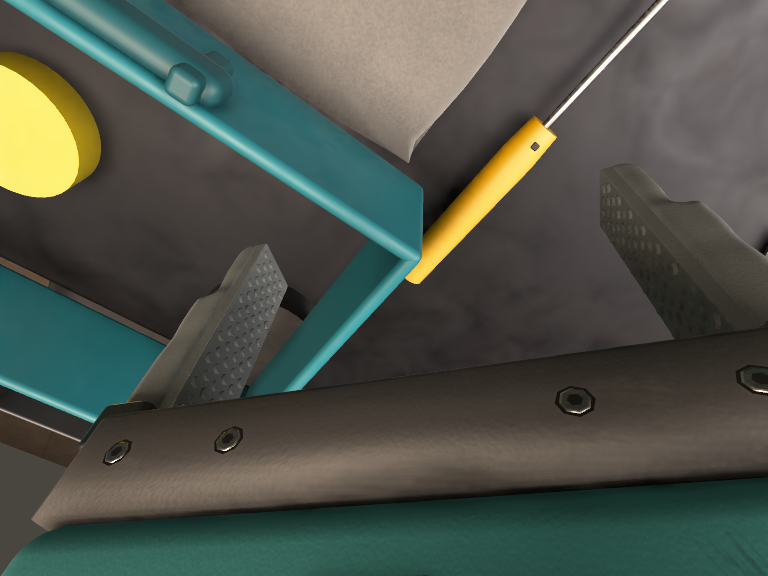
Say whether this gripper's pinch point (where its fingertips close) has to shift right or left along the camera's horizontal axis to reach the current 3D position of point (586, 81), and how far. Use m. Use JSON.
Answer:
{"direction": "right", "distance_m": 0.116}

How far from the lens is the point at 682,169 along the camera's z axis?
0.33 metres

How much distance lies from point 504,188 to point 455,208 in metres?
0.04

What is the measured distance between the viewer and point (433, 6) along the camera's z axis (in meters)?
0.26

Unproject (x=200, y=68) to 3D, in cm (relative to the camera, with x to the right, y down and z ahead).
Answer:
(-8.6, -10.3, 20.6)

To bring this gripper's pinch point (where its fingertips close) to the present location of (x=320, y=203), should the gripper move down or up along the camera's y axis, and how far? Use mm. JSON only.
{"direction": "up", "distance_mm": 26}

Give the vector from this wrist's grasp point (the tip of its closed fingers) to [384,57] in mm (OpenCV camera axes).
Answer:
(-14, -129, 132)

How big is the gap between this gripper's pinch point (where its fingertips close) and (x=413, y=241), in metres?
0.10

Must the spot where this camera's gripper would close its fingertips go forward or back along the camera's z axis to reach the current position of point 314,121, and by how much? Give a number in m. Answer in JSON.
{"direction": "forward", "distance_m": 0.131}

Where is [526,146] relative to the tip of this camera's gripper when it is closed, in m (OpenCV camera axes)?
(0.083, -0.078, 0.151)

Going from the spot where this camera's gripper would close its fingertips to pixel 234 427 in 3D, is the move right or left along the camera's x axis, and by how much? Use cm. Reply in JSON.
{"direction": "left", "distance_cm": 3.8}

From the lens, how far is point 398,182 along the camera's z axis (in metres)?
0.30

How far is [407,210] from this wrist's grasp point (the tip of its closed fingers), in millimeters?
130

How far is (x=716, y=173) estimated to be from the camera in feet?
1.07

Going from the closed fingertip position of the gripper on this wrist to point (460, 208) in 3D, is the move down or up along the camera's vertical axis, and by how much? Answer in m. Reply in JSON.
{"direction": "up", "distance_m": 0.042}

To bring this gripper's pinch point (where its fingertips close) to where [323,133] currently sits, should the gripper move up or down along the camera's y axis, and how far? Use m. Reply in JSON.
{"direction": "up", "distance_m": 0.079}

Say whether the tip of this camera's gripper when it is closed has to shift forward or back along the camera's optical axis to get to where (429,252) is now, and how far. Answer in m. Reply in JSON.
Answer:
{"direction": "forward", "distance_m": 0.206}

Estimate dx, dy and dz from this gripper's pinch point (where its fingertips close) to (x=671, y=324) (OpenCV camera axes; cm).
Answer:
(5.1, 2.7, -5.1)

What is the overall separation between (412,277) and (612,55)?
20.4 centimetres

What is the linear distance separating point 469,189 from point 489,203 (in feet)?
0.06
